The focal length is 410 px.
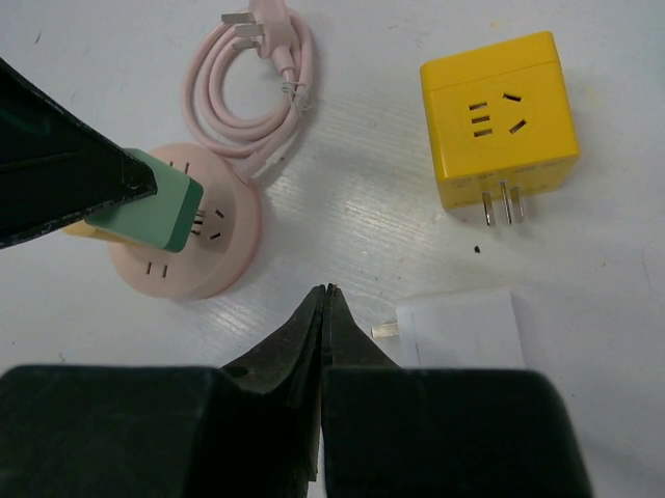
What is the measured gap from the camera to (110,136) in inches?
12.50

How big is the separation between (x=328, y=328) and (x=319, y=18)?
248mm

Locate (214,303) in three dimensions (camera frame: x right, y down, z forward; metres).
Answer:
(-0.083, 0.037, 0.270)

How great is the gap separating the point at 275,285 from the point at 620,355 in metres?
0.191

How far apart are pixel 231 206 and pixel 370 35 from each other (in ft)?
0.468

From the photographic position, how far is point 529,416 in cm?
3.1

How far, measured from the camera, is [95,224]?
0.179 m

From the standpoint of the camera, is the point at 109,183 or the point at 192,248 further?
the point at 192,248

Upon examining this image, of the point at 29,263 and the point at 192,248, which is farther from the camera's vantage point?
the point at 29,263

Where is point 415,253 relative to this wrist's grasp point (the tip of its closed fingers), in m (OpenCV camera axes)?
(0.048, -0.015, 0.086)

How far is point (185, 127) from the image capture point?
29.8 centimetres

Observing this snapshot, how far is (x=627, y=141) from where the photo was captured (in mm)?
211

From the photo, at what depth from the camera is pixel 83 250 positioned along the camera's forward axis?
1.017ft

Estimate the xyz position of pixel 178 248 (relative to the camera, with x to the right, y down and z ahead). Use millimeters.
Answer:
(-85, 1, 213)

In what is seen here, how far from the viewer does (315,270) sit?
25.2cm

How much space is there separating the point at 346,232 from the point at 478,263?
0.257ft

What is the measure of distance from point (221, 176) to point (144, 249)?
0.069m

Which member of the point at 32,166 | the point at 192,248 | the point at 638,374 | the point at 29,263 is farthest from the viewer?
the point at 29,263

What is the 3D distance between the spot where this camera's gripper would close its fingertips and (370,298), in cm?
9.4

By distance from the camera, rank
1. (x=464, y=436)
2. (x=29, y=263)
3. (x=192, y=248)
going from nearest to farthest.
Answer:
1. (x=464, y=436)
2. (x=192, y=248)
3. (x=29, y=263)

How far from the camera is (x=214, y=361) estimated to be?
264 millimetres

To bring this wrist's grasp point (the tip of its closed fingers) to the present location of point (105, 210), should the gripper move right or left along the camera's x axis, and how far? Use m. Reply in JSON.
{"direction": "left", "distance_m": 0.099}

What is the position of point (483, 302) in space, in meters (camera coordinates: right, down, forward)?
(0.068, 0.026, 0.193)

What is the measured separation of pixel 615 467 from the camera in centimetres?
19.3

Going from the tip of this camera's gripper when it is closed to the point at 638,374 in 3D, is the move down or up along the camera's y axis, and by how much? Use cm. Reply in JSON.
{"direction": "down", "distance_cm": 4.3}

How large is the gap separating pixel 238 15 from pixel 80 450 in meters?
0.291

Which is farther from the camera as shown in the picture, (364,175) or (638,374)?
(364,175)
